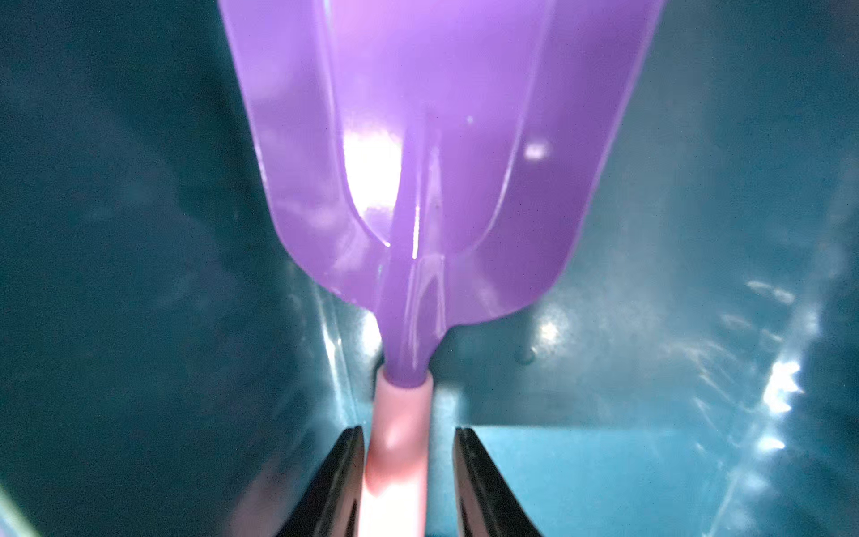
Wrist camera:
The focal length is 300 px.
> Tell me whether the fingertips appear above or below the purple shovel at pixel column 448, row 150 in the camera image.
below
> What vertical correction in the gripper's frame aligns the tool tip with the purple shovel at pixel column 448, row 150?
up 8.0 centimetres
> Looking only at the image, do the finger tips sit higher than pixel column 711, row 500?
yes
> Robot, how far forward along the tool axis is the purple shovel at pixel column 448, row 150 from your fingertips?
around 1.0 centimetres
